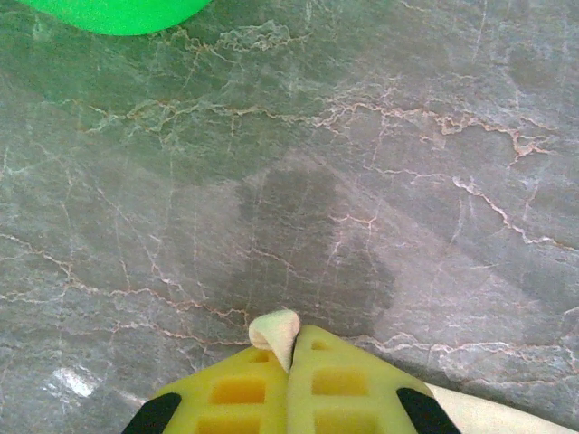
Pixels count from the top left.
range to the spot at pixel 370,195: 10.6 centimetres
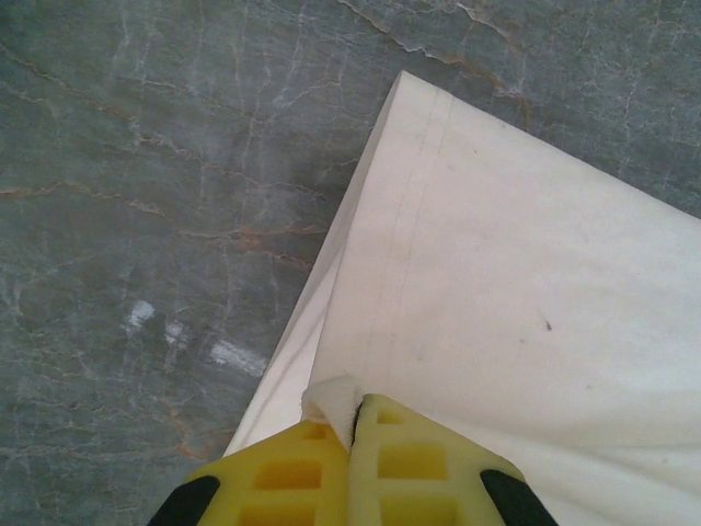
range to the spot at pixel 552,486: 17.8 centimetres
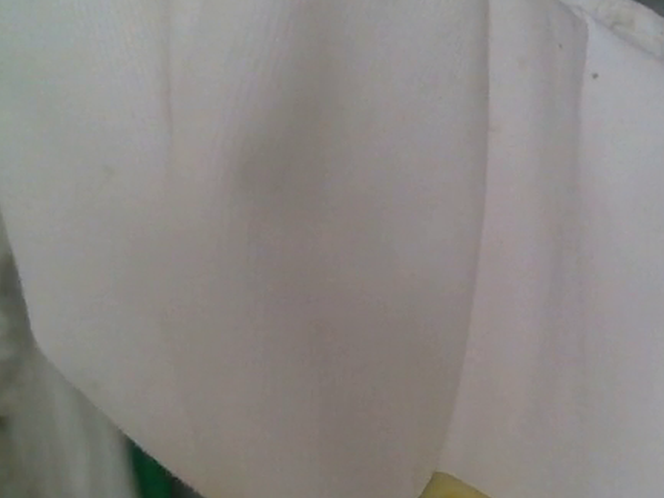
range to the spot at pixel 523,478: 14.2 centimetres
